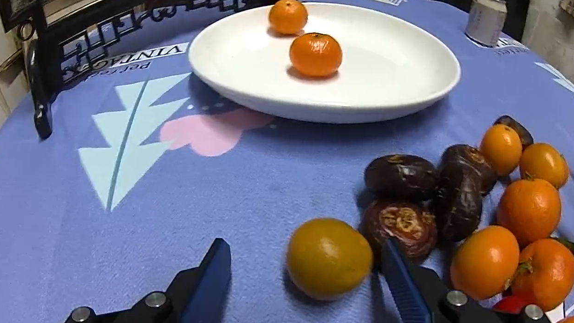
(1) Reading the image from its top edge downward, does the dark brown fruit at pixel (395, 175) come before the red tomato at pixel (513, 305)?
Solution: Yes.
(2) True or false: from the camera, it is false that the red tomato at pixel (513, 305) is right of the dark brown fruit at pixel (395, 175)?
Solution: False.
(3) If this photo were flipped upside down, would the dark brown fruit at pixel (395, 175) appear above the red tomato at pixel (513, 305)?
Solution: No.
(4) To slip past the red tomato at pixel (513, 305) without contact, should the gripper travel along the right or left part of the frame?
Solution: Left.
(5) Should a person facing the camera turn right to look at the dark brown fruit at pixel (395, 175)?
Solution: No.
